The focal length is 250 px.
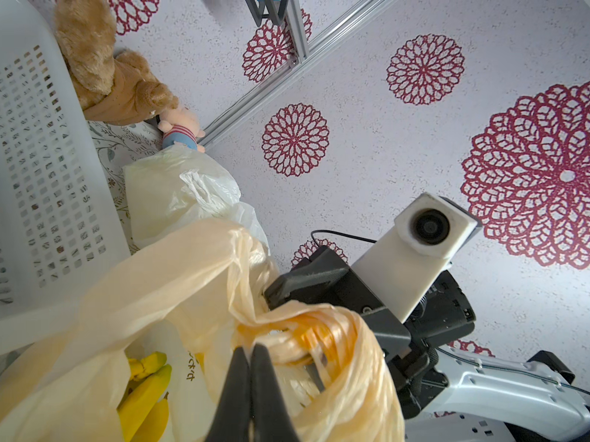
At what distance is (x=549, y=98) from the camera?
66.7cm

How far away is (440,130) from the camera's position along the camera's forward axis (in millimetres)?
706

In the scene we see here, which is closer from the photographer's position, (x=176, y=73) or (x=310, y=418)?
(x=310, y=418)

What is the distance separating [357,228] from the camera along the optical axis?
74.4 cm

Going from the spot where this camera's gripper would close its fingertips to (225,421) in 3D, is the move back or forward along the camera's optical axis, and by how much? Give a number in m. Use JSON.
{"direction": "back", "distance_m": 0.037}

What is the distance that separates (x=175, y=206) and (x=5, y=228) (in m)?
0.180

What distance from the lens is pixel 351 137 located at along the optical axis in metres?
0.747

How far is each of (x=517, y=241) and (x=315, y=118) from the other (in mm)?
578

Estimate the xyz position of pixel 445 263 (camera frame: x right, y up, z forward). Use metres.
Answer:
(0.099, -0.027, 0.185)

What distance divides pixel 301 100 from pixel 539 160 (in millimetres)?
591

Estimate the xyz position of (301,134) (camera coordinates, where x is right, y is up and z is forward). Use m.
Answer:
(0.012, 0.251, 0.772)

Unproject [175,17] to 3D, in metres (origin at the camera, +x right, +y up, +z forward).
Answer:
(-0.226, 0.364, 0.436)

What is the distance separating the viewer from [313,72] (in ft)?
2.503

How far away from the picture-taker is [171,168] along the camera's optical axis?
1.165 ft

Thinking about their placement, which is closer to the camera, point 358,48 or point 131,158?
point 131,158

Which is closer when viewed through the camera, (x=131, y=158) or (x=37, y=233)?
(x=37, y=233)

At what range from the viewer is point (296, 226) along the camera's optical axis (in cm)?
77.7

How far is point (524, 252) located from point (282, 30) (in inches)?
30.45

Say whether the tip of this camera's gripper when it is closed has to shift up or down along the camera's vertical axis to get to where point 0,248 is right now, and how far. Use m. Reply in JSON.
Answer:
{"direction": "up", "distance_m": 0.025}

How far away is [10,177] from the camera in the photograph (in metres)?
0.217

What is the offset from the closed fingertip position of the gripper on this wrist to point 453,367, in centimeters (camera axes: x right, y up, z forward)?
(16.7, -8.4, 17.6)

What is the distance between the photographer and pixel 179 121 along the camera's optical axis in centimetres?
55.7

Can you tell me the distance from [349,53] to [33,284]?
847mm

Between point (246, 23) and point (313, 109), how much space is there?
28.9 centimetres

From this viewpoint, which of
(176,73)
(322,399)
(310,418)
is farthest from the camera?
(176,73)

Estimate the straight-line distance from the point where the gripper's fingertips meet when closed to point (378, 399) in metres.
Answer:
0.048

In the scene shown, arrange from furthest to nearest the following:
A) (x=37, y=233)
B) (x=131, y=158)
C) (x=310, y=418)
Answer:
(x=131, y=158), (x=37, y=233), (x=310, y=418)
